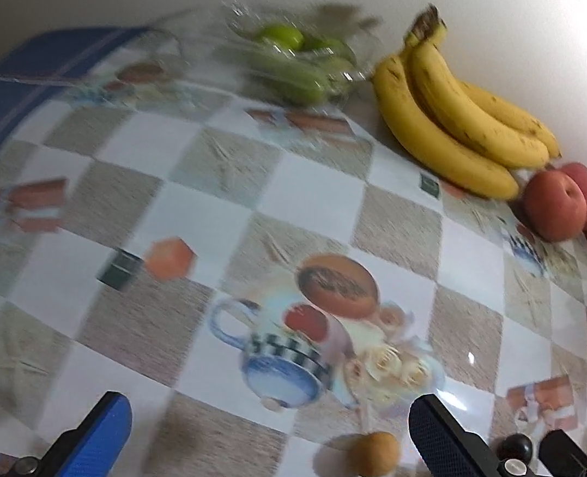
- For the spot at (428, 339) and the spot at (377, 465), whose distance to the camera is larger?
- Probably the spot at (428, 339).
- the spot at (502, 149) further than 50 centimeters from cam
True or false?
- False
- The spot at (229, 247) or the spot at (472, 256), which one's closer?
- It looks like the spot at (229, 247) is nearer.
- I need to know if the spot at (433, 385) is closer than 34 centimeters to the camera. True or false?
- True
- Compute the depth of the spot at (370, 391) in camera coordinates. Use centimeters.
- That's 17.1 centimeters.
